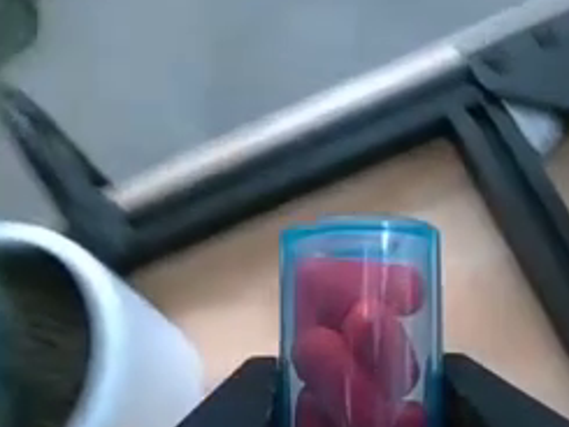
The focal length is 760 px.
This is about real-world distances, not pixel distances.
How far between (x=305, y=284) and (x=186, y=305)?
0.654 feet

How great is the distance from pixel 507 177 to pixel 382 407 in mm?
192

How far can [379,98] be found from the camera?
0.30m

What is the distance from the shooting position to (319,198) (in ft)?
0.98

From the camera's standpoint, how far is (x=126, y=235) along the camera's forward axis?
29.8 cm

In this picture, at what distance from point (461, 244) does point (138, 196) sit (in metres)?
0.13

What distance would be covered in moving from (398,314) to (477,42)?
223 millimetres

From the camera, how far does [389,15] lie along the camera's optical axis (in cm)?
118.4

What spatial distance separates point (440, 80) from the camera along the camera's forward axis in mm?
291

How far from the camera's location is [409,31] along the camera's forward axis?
45.55 inches

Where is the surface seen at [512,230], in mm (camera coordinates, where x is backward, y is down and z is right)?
(-260, 6, 79)

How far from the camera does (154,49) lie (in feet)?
4.18

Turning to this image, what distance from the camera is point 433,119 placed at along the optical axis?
285 millimetres

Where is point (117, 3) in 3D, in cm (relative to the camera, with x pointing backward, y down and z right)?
(-136.5, -37.3, -29.7)

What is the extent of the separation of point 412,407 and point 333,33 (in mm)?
1145

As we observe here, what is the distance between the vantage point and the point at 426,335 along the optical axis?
0.312 ft

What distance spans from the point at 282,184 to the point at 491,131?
0.265ft

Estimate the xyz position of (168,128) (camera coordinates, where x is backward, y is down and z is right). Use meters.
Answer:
(-1.181, -0.130, -0.180)
